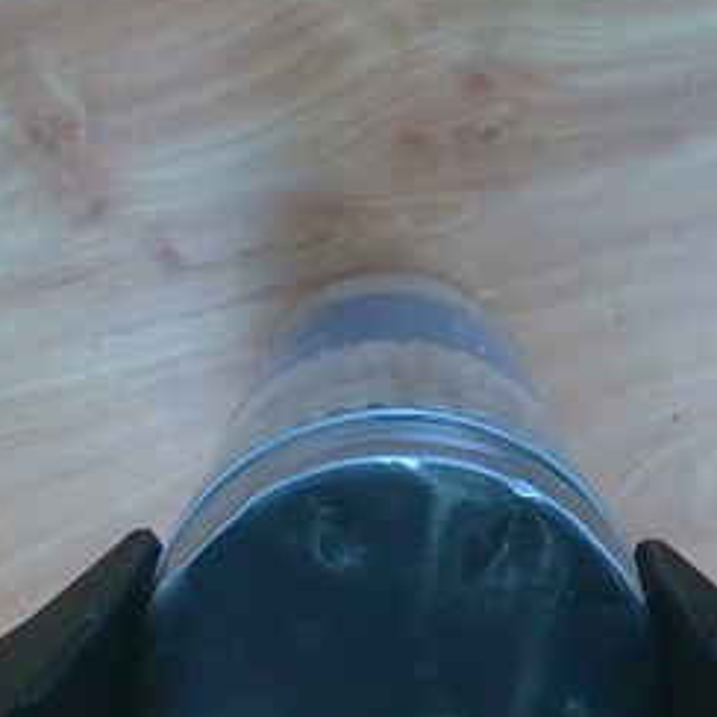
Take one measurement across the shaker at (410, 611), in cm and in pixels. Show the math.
Real size ≈ 5.1 cm
Edges: (153, 582), (649, 638)
Apparent size = √((649 - 153)² + (638 - 582)²) = 499 px
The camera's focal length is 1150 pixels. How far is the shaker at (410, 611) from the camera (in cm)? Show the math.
Depth = focal length · real size / apparent size = 1150 · 5.1 / 499 = 11.8 cm
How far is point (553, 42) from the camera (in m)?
0.248
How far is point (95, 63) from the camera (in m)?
0.245
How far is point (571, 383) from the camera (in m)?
0.266
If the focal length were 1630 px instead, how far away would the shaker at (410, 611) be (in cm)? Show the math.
Depth = focal length · real size / apparent size = 1630 · 5.1 / 499 = 16.7 cm
